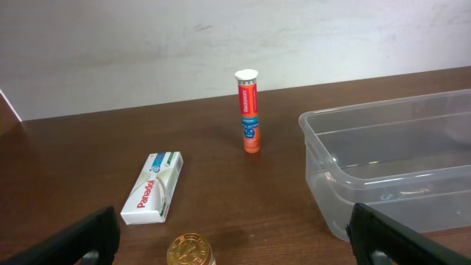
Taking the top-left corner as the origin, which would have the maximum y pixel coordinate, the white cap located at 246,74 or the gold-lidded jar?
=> the gold-lidded jar
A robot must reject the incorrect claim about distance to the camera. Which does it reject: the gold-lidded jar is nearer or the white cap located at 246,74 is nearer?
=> the white cap is nearer
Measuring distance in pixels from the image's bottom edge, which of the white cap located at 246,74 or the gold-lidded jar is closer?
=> the gold-lidded jar
